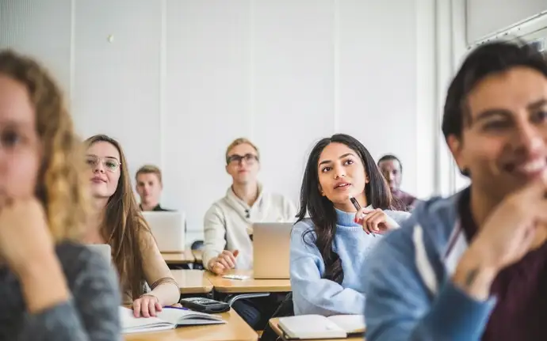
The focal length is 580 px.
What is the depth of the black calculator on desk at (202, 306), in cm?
215.0
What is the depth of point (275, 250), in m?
3.137
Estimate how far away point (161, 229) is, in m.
4.176
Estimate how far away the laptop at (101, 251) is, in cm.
169.5
